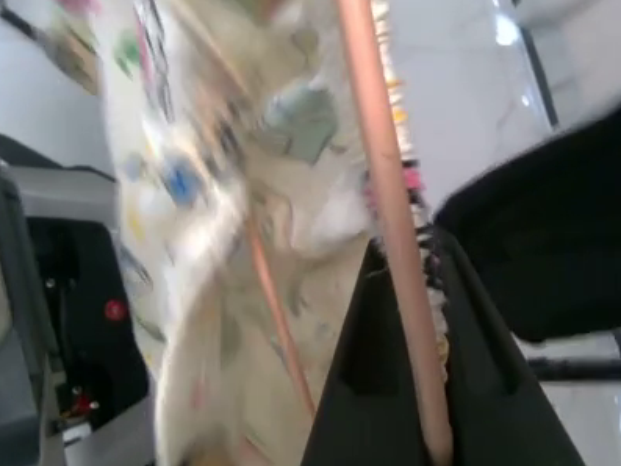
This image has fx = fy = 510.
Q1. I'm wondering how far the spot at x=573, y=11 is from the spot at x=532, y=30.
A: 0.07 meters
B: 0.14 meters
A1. B: 0.14 meters

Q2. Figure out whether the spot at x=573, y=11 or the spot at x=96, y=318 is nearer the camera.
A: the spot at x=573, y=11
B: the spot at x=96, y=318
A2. B: the spot at x=96, y=318

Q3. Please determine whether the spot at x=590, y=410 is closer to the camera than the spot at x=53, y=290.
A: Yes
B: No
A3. B: No

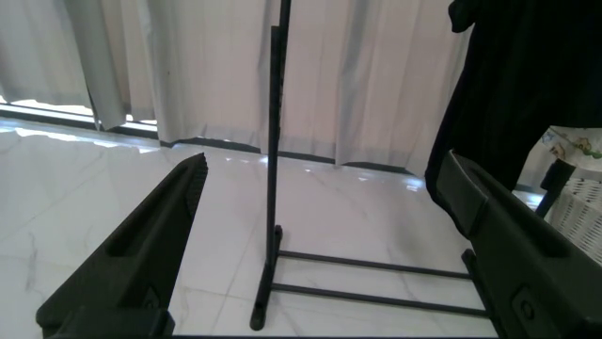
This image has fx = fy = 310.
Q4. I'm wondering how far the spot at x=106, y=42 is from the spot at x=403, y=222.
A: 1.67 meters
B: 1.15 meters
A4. A: 1.67 meters

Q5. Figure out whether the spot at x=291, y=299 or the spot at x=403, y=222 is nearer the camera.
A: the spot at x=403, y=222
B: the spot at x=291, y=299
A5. B: the spot at x=291, y=299

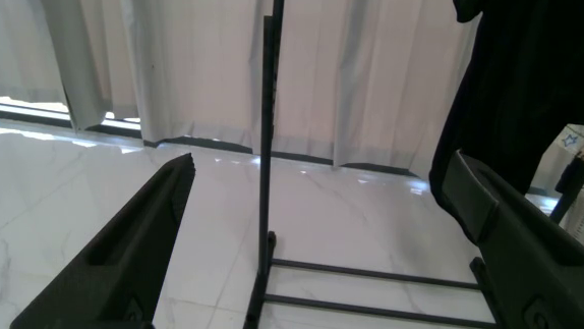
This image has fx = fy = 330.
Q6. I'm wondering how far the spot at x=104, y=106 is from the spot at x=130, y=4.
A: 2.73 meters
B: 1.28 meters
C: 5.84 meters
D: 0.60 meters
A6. D: 0.60 meters

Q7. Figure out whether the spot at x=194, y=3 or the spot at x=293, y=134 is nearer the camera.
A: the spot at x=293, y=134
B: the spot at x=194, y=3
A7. B: the spot at x=194, y=3

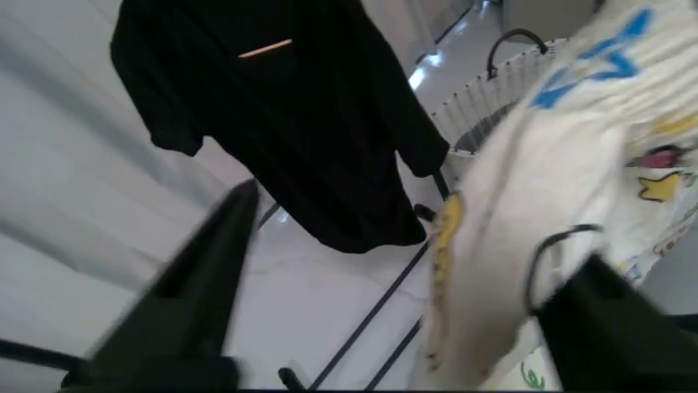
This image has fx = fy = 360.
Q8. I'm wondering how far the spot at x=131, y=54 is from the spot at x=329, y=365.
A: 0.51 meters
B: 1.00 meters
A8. B: 1.00 meters

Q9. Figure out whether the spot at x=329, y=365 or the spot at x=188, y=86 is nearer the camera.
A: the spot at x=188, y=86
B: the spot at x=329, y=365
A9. A: the spot at x=188, y=86

